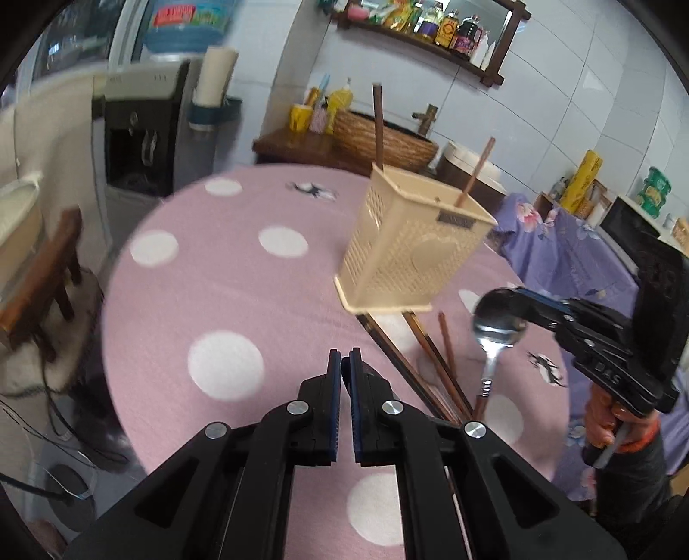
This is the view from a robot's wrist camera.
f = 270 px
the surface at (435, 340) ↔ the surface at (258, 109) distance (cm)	83.6
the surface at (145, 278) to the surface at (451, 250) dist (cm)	34.8
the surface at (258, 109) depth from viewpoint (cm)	67.5
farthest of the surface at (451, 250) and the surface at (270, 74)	surface at (270, 74)
